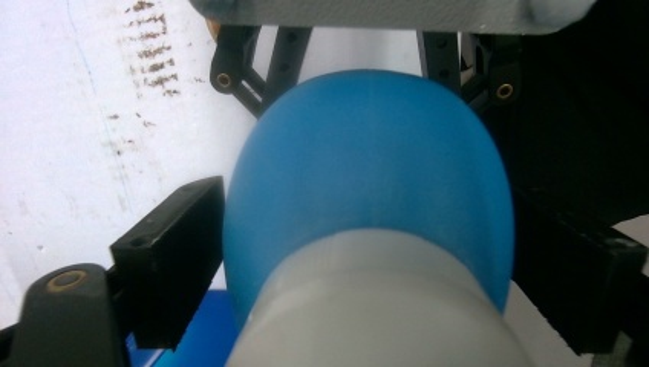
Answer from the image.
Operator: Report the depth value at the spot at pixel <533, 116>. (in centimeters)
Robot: The camera is 36.4 cm from the spot at pixel <533, 116>.
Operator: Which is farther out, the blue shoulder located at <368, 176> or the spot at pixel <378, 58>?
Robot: The spot at pixel <378, 58> is further.
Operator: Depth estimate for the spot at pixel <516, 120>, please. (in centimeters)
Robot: I'd estimate 36.8 cm.
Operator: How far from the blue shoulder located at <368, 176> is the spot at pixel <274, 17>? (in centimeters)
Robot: approx 5.8 cm
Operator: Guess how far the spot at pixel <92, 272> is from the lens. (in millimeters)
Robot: The depth is 68 mm.
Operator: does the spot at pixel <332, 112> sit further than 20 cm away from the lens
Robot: nope
